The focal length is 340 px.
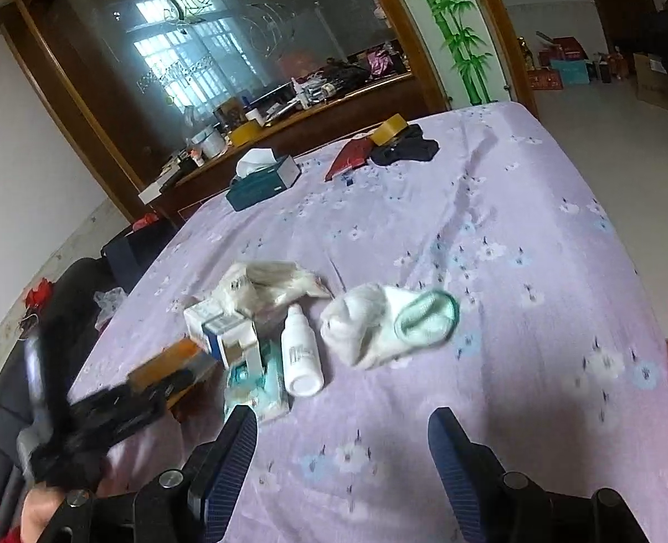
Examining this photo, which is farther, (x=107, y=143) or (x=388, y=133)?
(x=107, y=143)

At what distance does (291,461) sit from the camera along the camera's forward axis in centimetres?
21.4

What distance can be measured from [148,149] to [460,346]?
1620 millimetres

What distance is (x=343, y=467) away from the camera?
19.3 cm

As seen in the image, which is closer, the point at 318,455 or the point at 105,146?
the point at 318,455

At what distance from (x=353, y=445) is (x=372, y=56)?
965mm

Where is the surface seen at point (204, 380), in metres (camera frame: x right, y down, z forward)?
(-0.138, 0.112, 0.328)

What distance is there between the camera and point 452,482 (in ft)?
0.262

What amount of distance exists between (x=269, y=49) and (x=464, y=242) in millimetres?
1031

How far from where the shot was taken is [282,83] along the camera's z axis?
1.034 metres

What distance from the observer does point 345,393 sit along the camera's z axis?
24.0 cm

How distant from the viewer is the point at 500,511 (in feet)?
0.191

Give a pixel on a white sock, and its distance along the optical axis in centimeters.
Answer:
(381,323), 23.8 centimeters

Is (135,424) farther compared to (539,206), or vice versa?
(539,206)

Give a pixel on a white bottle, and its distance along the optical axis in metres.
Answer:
(301, 351), 0.259 metres

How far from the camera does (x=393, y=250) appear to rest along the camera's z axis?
0.352 m

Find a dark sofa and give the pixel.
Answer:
(15,384)

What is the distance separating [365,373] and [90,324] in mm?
1459

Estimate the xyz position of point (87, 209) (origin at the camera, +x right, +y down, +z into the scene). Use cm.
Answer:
(-133.7, -39.7, 148.5)

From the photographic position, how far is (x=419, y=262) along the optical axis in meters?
0.306
